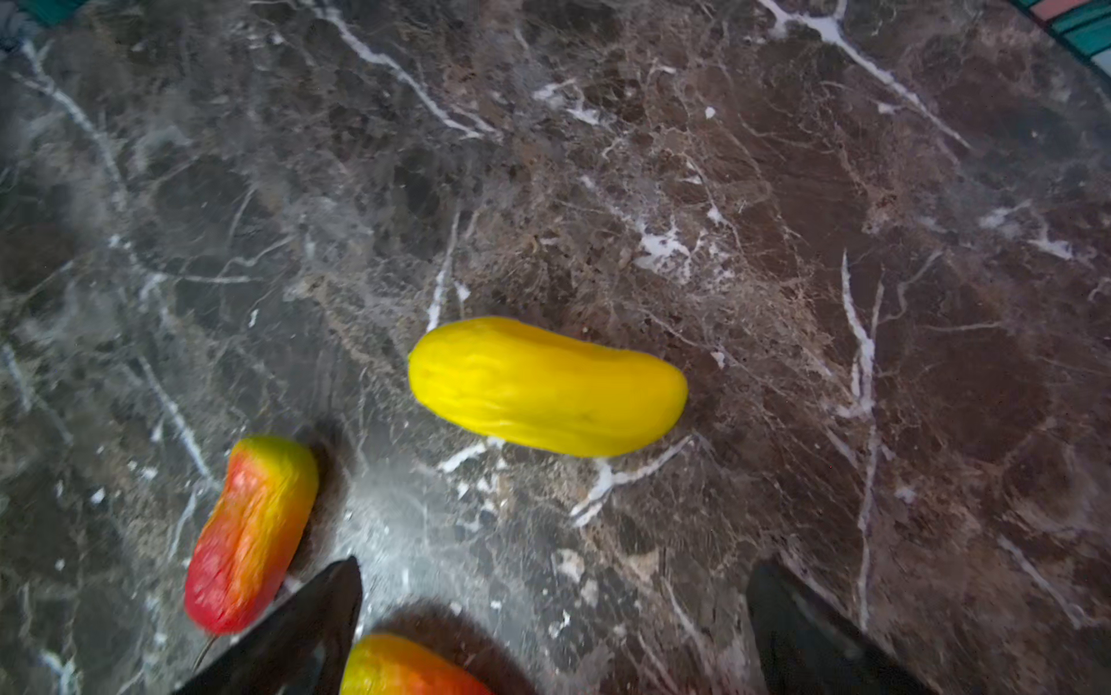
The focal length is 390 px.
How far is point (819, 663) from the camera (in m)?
0.071
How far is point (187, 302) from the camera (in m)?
0.234
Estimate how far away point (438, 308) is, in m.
0.219
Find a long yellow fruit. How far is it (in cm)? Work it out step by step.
Pixel: (541, 389)
Edge pixels: (410, 355), (674, 422)
Span in pixels = √((674 - 410)² + (422 - 355)²) = 272 px
True span ≈ 11.6 cm
Depth = focal length · true span / span in pixels = 390 · 11.6 / 272 = 16.6 cm
